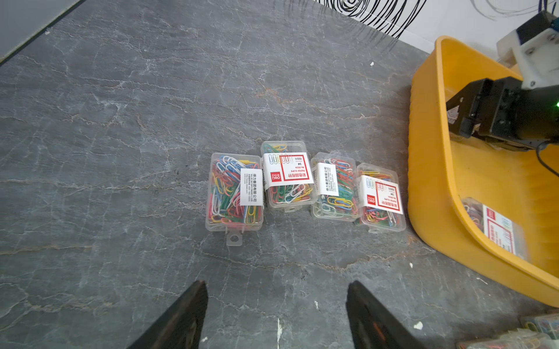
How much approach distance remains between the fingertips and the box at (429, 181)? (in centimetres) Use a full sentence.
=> Measured along the approach axis, the fingertips are short of the box at (429, 181) by 12.9 cm.
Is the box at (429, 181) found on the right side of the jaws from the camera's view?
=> Yes
